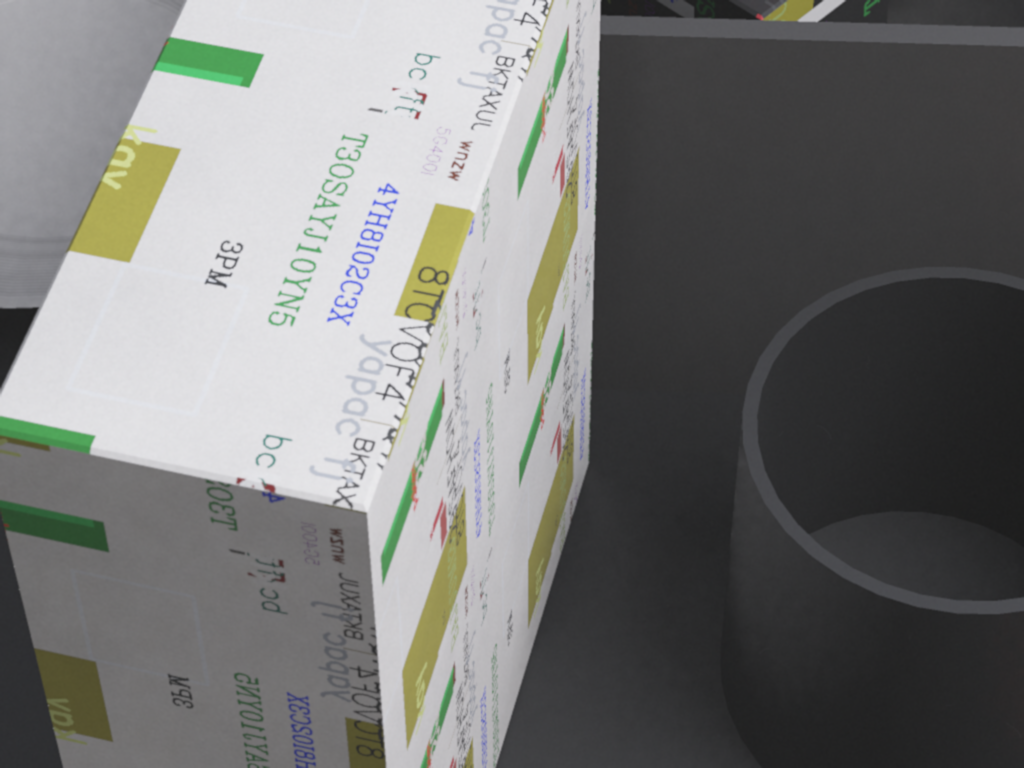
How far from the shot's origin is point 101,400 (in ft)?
1.506

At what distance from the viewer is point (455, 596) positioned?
21.28 inches

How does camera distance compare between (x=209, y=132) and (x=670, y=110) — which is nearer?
(x=209, y=132)

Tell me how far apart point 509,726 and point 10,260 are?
178mm

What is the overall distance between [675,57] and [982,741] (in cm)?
15.6

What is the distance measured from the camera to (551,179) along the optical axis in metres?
0.554

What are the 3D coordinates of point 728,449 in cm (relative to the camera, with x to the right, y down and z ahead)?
(5.2, 1.6, 69.0)

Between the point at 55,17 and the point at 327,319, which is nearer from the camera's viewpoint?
the point at 327,319

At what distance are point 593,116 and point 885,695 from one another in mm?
131

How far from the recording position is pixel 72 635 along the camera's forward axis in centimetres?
49.8

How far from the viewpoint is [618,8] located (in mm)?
703

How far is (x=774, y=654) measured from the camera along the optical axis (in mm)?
601

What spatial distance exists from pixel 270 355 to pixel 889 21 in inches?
13.91

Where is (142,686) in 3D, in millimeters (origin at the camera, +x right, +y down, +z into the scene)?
(-65, 53, 506)

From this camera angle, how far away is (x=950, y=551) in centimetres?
66.6

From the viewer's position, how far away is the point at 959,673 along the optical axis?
57.2cm

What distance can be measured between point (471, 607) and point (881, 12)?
8.56 inches

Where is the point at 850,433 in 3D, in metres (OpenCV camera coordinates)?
(0.075, 0.011, 0.645)

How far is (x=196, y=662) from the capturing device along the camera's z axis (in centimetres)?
49.4

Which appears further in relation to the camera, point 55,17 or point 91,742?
point 55,17

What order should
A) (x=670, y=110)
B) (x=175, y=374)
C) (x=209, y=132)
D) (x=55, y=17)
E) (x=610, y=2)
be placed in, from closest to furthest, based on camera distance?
(x=175, y=374) → (x=209, y=132) → (x=670, y=110) → (x=610, y=2) → (x=55, y=17)

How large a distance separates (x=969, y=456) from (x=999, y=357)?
0.037m

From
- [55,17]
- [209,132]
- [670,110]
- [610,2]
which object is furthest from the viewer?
[55,17]
